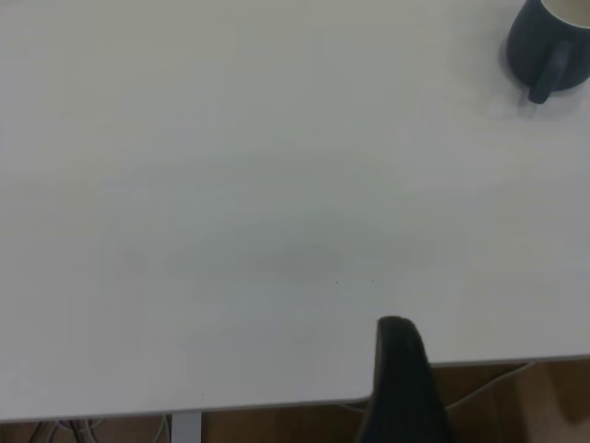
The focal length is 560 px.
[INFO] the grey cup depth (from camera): 50.1 centimetres
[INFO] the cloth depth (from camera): Not in the image
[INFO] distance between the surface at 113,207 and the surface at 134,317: 10.8 centimetres
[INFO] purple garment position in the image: No purple garment in view
